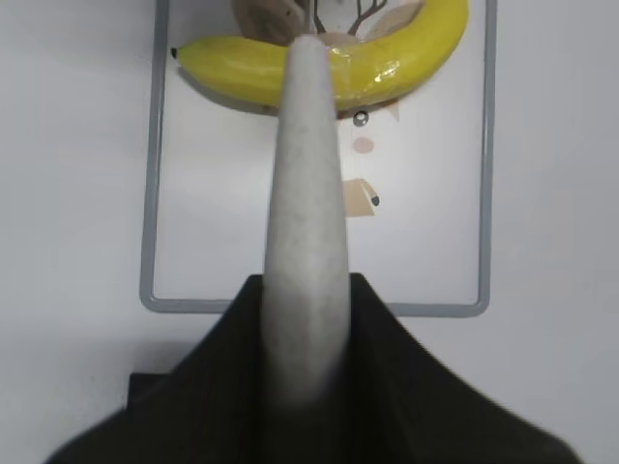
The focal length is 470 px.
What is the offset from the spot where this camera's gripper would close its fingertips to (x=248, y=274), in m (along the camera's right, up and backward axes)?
(-0.038, -0.012, -0.175)

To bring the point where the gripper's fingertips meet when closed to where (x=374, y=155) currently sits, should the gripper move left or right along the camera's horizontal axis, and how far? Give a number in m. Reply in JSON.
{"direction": "right", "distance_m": 0.042}

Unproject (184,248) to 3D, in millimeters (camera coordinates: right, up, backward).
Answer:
(-78, -21, -293)

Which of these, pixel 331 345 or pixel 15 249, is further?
pixel 15 249

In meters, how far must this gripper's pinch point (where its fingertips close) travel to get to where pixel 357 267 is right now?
0.185

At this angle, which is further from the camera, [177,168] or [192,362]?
[177,168]

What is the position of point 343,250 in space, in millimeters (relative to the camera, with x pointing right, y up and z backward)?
(7, -8, -99)

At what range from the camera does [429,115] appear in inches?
12.24

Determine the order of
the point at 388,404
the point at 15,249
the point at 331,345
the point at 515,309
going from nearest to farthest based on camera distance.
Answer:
the point at 388,404 → the point at 331,345 → the point at 15,249 → the point at 515,309

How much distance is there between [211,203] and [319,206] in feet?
0.679

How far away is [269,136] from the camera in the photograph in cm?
30.0

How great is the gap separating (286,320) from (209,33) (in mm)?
256

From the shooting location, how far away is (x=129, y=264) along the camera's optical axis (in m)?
0.294

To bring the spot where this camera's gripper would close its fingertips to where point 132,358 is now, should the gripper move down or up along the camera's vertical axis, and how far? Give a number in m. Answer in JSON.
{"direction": "down", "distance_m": 0.063}

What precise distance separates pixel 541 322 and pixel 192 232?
23.5 centimetres

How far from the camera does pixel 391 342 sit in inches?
3.37

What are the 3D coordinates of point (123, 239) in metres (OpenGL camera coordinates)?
(-0.116, -0.015, -0.295)

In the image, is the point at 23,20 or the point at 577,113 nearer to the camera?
the point at 23,20

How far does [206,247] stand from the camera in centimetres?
29.5

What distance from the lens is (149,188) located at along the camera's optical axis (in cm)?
29.4

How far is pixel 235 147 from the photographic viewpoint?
0.298 metres

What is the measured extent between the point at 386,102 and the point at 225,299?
162mm

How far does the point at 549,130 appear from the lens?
32.2 centimetres

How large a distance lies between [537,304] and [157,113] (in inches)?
10.86

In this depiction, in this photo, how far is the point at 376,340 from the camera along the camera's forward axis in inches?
3.39

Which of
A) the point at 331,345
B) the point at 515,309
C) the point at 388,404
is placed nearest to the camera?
the point at 388,404

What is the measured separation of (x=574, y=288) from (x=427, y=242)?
107mm
